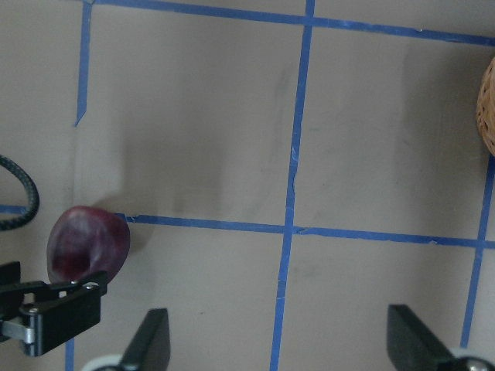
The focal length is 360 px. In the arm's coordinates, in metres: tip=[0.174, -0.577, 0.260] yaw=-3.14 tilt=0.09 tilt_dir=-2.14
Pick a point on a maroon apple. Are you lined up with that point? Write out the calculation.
Maroon apple: pixel (90, 239)
Going straight down, the gripper lands at: (249, 226)
Error right in the picture ≈ -0.164 m
Error up in the picture ≈ -0.001 m
Picture right, in the arm's axes = (cos(yaw), sin(yaw)) = (cos(-3.14), sin(-3.14)) = (-1.000, -0.002)
Picture up, in the arm's axes = (-sin(yaw), cos(yaw)) = (0.002, -1.000)
Move = error right · picture right + error up · picture up = -0.164 · (-1.000, -0.002) + (-0.001) · (0.002, -1.000) = (0.164, 0.001) m
New position = tip + move = (0.174, -0.577) + (0.164, 0.001) = (0.338, -0.576) m
Distance to move = √(0.164² + 0.001²) = 0.164 m
Lined up (within 0.02 m)? 0.164 ≥ 0.02, so no
